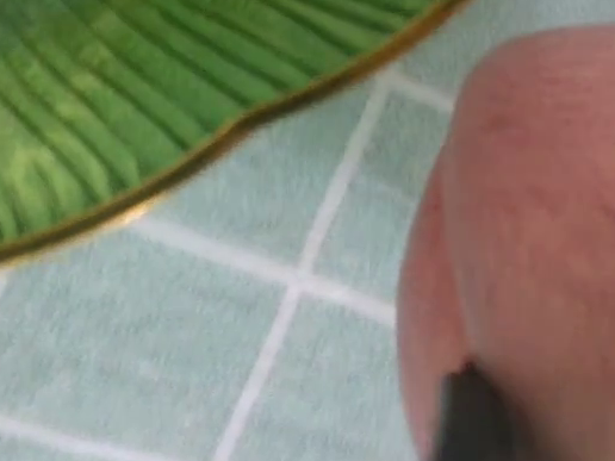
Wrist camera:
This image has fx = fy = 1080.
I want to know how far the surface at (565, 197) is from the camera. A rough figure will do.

around 12 cm

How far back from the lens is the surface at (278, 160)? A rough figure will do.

around 19 cm

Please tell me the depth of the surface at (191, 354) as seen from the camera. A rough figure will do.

around 20 cm

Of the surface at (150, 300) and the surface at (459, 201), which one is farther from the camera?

the surface at (150, 300)

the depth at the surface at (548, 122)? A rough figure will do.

around 13 cm

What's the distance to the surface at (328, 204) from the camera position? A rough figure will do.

around 20 cm

